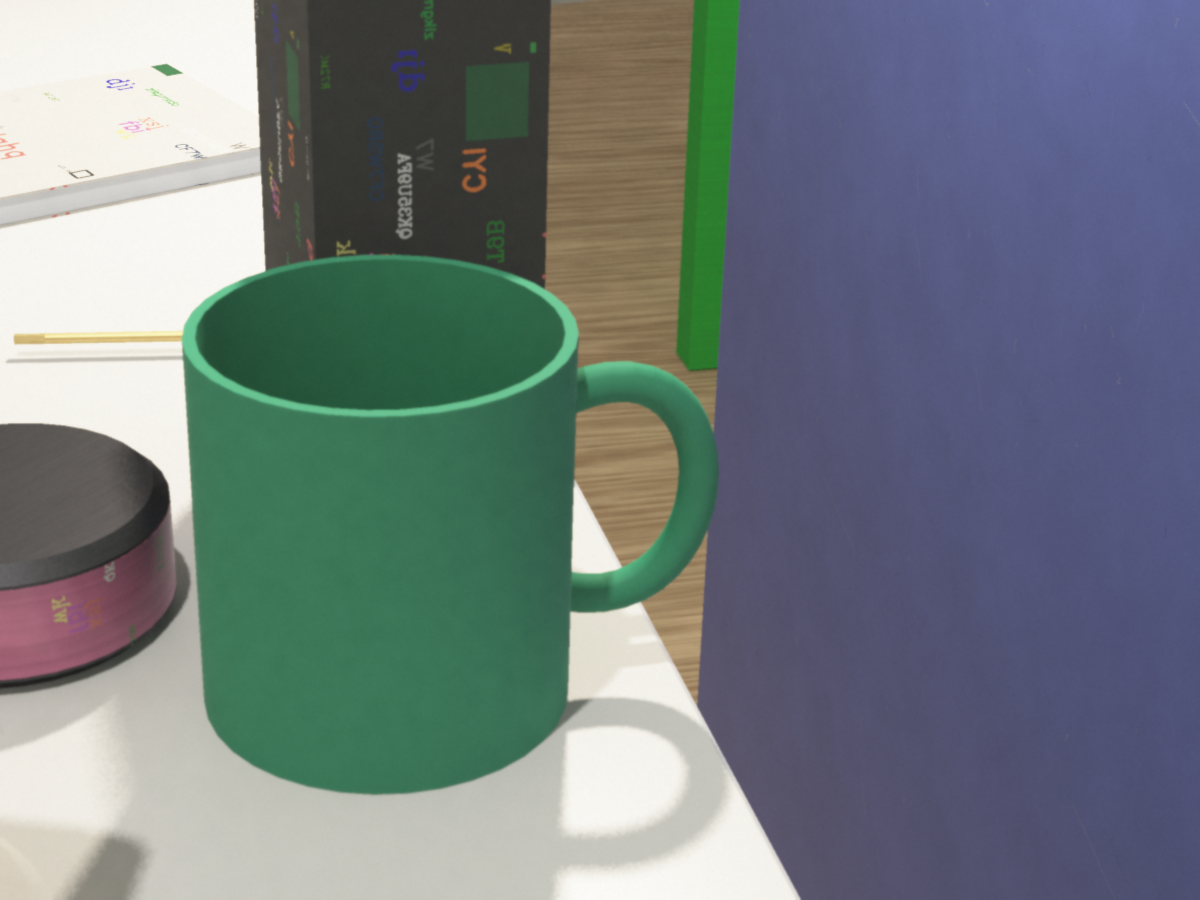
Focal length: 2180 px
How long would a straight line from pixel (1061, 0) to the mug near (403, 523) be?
The real-world distance between pixel (1061, 0) and the mug near (403, 523) is approximately 53.6 cm.
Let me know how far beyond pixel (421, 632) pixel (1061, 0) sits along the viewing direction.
The extra depth of pixel (1061, 0) over pixel (421, 632) is 42.3 cm.
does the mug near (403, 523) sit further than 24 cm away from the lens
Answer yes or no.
yes
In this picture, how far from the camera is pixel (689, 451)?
The camera depth at pixel (689, 451) is 52.5 cm.
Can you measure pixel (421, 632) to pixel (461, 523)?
distance from pixel (421, 632) to pixel (461, 523) is roughly 2.8 cm
